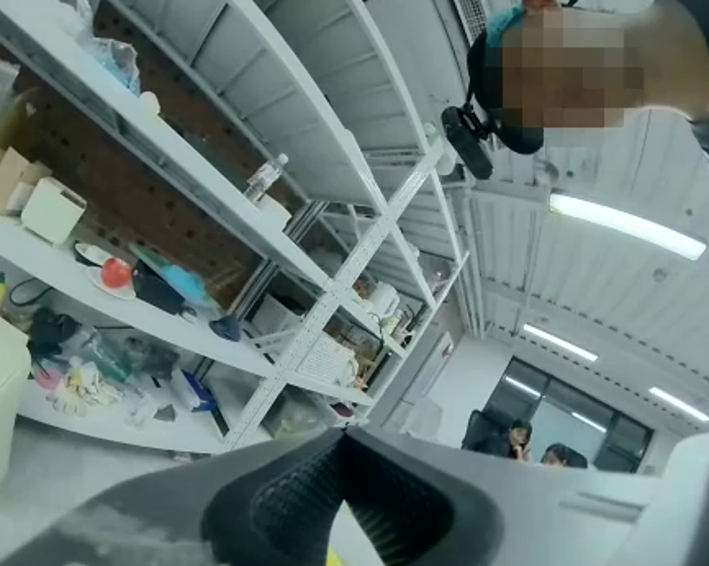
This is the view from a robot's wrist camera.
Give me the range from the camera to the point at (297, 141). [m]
0.980
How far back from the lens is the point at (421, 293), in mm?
1668
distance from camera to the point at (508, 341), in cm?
470.5
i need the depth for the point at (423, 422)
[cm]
244.0
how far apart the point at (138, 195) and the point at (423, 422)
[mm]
3049
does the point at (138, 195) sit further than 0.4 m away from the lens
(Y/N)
Y
